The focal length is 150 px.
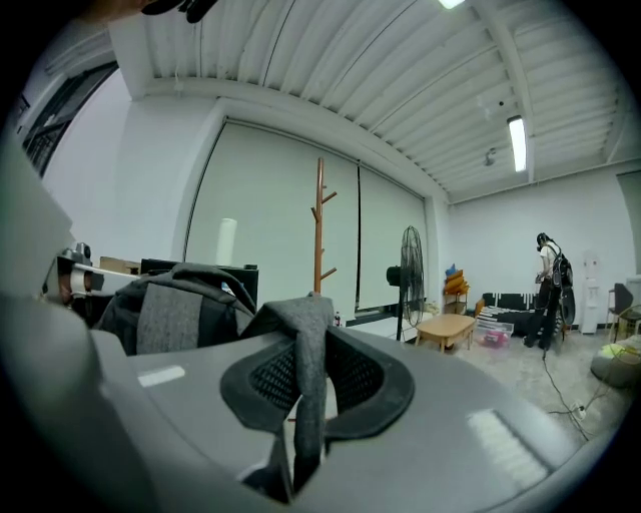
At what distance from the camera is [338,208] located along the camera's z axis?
1682 mm

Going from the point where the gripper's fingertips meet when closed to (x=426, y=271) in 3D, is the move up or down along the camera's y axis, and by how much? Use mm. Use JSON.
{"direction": "down", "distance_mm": 285}

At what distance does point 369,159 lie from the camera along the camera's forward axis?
1869mm

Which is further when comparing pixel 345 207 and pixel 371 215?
pixel 371 215

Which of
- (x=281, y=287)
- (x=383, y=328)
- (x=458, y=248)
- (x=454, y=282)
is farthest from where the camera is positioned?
(x=458, y=248)

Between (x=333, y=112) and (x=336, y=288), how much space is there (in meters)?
2.085

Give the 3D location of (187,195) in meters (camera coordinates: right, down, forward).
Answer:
(-1.074, -0.456, 0.925)

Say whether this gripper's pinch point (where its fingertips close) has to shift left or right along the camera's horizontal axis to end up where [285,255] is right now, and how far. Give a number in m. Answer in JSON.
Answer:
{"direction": "left", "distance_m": 0.332}

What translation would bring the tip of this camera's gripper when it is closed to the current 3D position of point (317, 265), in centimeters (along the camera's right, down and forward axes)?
(-1.4, 0.5, 61.4)

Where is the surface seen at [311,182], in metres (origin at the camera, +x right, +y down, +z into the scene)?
(-0.113, -0.770, 1.566)

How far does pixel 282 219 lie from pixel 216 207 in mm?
611

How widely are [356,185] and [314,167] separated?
1.918 ft

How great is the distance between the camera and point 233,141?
1.211 m

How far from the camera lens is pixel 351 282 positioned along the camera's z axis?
1673 mm

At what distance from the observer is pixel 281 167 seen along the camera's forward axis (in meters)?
1.425

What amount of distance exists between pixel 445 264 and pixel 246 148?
11.912 feet

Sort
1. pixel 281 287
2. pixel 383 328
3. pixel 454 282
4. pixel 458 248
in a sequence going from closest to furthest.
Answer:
pixel 281 287 → pixel 383 328 → pixel 454 282 → pixel 458 248

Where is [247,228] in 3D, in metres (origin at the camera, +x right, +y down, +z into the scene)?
(-0.659, -0.213, 1.249)

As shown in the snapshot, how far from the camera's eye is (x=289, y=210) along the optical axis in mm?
1434

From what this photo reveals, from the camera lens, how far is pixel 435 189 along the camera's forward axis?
8.103 ft

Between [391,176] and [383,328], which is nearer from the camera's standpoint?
[383,328]

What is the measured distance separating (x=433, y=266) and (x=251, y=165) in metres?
3.176

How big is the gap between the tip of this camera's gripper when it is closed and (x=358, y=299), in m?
1.738

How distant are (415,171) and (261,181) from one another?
94.73 inches

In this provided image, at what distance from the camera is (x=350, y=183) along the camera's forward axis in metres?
1.797

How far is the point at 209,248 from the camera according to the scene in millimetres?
1095

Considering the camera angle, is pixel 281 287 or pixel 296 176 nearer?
pixel 281 287
